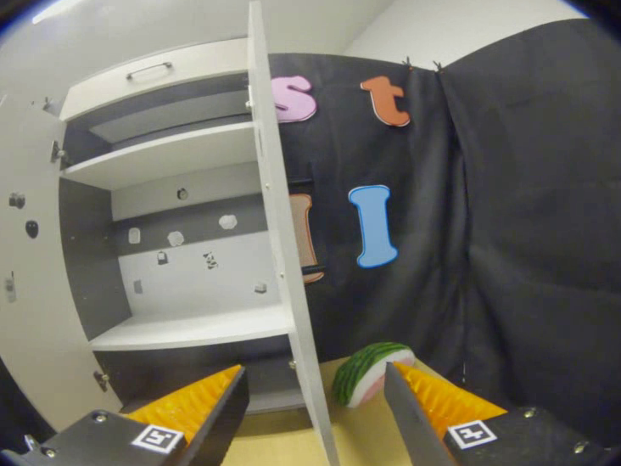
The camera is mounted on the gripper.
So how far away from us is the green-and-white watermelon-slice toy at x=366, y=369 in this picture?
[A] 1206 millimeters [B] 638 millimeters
[B]
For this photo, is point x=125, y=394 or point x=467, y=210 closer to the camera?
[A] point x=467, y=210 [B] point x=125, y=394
[B]
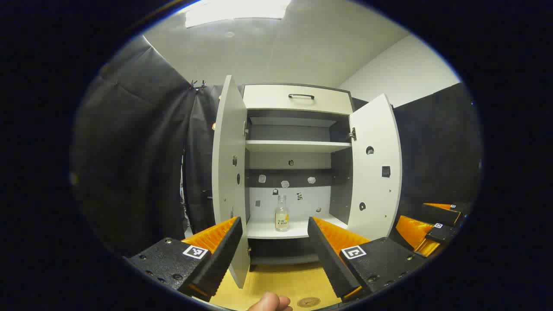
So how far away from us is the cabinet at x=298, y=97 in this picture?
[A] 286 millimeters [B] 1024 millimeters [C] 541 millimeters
[C]
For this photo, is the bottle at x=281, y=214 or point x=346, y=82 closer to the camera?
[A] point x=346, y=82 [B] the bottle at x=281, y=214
[B]
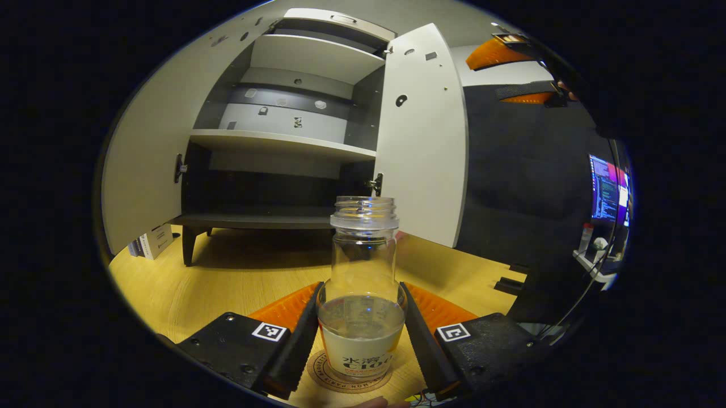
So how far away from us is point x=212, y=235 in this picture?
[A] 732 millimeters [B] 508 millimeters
[B]
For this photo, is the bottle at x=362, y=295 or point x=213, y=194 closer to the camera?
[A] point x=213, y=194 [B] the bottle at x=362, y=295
[B]
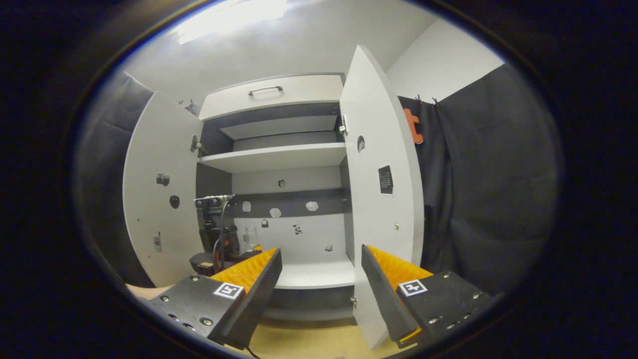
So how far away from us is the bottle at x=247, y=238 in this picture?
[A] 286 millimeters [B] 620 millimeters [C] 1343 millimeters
[B]
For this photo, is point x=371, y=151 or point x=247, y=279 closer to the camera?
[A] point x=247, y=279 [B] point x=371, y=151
[A]
